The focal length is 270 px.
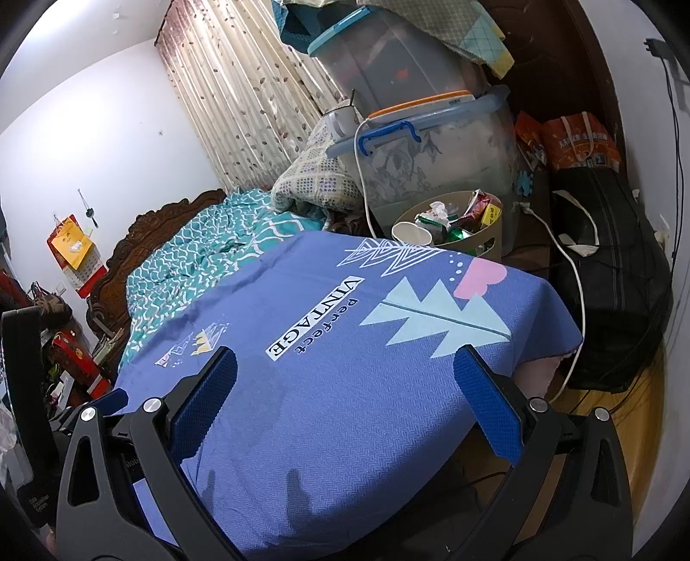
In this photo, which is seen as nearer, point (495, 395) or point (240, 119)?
point (495, 395)

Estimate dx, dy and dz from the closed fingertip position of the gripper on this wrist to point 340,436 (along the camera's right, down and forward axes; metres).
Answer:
(-0.004, 0.095, 0.066)

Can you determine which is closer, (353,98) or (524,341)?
(524,341)

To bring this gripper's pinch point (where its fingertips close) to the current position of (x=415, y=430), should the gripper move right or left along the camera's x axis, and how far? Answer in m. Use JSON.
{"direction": "right", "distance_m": 0.053}

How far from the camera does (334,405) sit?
0.226m

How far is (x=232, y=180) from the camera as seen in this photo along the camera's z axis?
2.335 meters

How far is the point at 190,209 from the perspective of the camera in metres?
2.153

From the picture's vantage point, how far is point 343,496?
0.484 ft

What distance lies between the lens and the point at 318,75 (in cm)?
113.1

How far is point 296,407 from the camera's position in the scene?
0.242 metres

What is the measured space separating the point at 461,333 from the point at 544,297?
0.337 ft

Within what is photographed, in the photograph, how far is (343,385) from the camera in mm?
242

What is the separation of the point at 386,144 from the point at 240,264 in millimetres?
545

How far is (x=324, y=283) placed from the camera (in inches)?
17.14

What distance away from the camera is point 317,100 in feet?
4.129

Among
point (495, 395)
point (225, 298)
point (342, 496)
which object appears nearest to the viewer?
point (495, 395)

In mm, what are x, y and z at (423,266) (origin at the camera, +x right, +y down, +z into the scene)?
(103, -15, 335)

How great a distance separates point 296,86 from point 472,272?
60.37 inches

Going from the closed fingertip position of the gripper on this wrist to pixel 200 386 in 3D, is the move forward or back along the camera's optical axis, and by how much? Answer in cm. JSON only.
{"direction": "back", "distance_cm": 4.7}

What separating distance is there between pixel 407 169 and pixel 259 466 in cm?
62.1

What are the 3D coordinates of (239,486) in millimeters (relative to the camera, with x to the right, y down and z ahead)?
(-98, 195, 179)

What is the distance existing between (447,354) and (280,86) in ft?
5.675

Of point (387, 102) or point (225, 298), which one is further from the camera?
point (225, 298)

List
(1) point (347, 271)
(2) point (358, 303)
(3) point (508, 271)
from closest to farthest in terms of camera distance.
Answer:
(3) point (508, 271)
(2) point (358, 303)
(1) point (347, 271)

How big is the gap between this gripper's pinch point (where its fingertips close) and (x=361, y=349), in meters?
0.148

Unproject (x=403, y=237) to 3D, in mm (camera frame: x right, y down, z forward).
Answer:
(108, -73, 470)

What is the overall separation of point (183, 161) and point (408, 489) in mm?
2846
